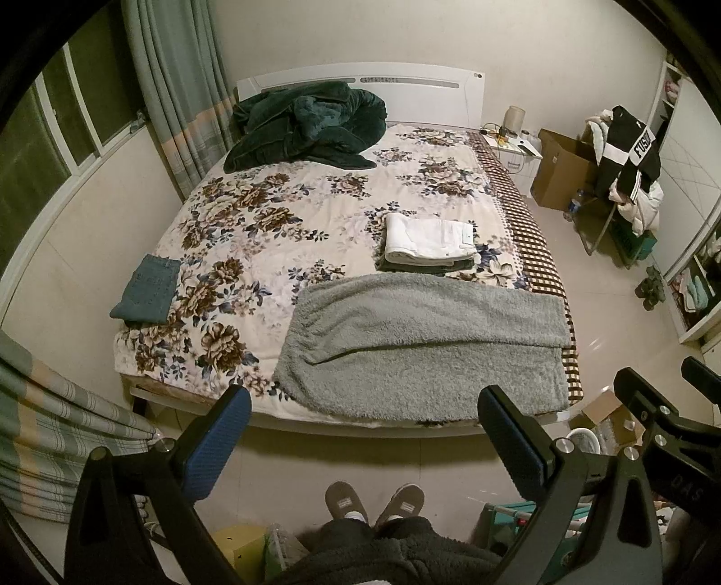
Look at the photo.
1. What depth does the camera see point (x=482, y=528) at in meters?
I'd estimate 0.790 m.
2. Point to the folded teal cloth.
(x=147, y=290)
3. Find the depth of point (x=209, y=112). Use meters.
Depth: 1.312 m.
